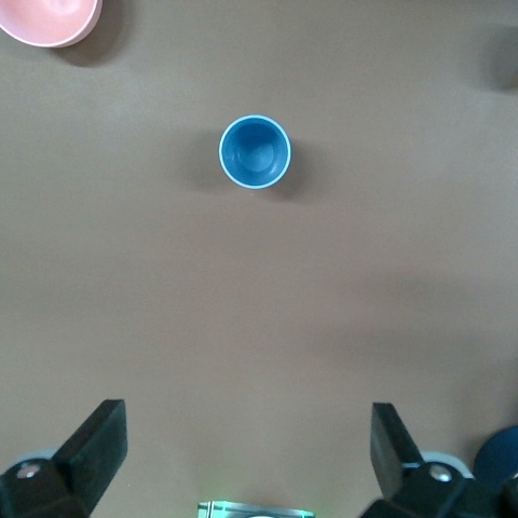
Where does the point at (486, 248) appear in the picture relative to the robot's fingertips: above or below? above
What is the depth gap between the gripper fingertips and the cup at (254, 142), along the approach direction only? 0.415 m
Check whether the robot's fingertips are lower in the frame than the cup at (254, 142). yes
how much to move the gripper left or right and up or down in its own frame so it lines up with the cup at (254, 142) 0.020 m to the left, 0.170 m up
